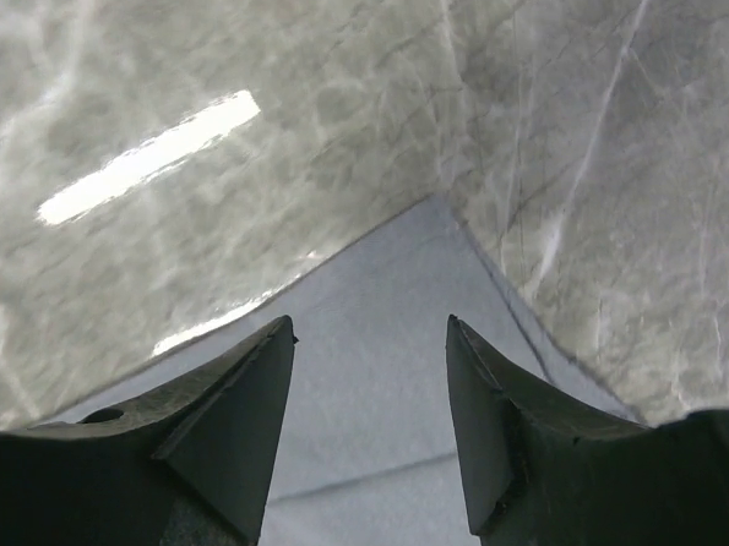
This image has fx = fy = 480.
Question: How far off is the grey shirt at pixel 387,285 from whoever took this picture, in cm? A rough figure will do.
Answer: Around 19 cm.

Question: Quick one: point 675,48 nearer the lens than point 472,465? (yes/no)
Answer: No.

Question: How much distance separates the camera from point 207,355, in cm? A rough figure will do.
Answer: Around 20 cm.

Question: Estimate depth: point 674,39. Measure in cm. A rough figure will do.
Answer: Maybe 15 cm.

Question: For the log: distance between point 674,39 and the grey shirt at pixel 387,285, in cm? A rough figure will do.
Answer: About 13 cm, straight-line.

